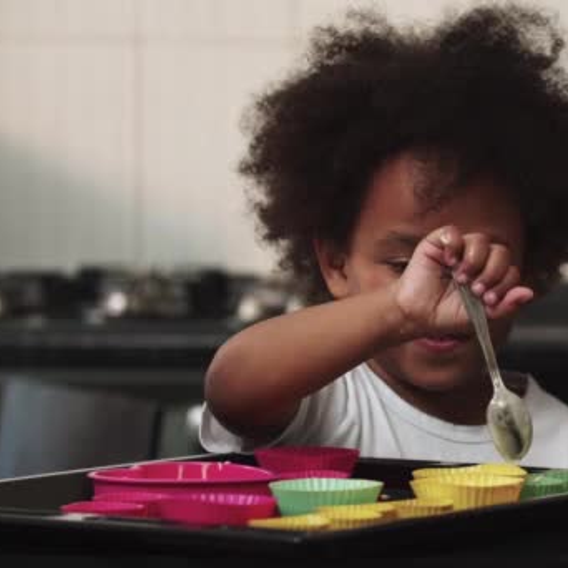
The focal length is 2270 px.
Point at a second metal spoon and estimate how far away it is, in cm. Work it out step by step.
Location: (504, 399)
Opposite edges: (465, 284), (519, 459)
Size in the image = √((519 − 465)² + (459 − 284)²) = 183 px
Real size ≈ 12.9 cm
Distance = focal length × real size / size in the image = 2270 × 12.9 / 183 = 160.0 cm
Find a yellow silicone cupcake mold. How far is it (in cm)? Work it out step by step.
Location: (470, 470)
Opposite edges: (412, 472), (525, 470)
Size in the image = √((525 − 412)² + (472 − 470)²) = 113 px
Real size ≈ 7.0 cm
Distance = focal length × real size / size in the image = 2270 × 7.0 / 113 = 140.6 cm
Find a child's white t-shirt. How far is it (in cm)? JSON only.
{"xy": [412, 427], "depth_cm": 185.5}
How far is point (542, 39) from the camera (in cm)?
206.9
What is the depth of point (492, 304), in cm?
156.4
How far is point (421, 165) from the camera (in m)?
1.889
